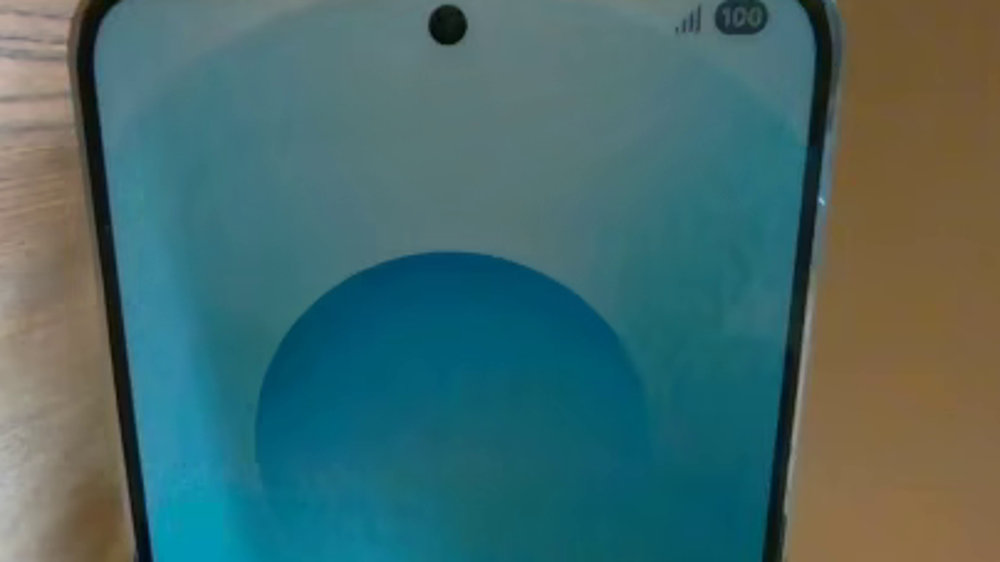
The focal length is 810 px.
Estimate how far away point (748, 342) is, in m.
0.081
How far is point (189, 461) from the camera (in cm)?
8.6
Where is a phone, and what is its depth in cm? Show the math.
Location: (456, 164)
Opposite edges: (115, 375), (798, 375)
Span in pixels = 798 - 115 = 683 px
Physical span ≈ 7.0 cm
Depth = focal length * physical span / span in pixels = 810 * 7.0 / 683 = 8.3 cm
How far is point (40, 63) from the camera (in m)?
0.205
